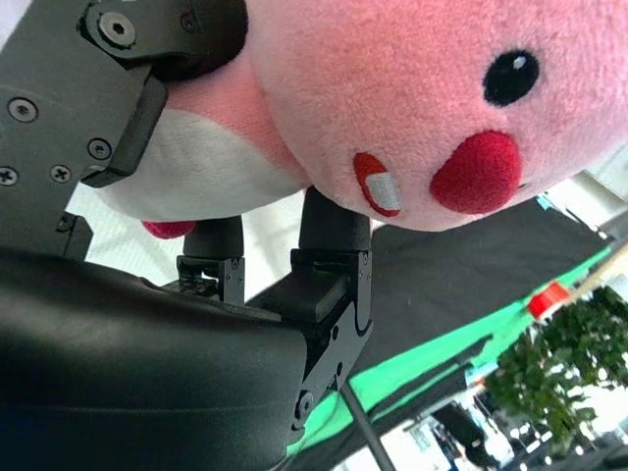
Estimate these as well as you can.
Operator: Work out how far point (x=479, y=73) is from the camera's viewpoint. In mm, please. No need to be exact. Return JSON.
Robot: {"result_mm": 65}
Operator: please estimate depth for point (x=218, y=152)
In mm, please. No need to be exact. Return JSON.
Robot: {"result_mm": 85}
Operator: point (x=186, y=136) further from lens than point (x=328, y=246)
Return JSON.
Robot: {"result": false}
Operator: which one is more distant point (x=392, y=423) or point (x=544, y=392)
Return JSON.
Robot: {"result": "point (x=544, y=392)"}
Operator: How far off is point (x=76, y=157) from point (x=328, y=246)? In mm, please. No need to be exact. Return JSON.
Robot: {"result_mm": 81}
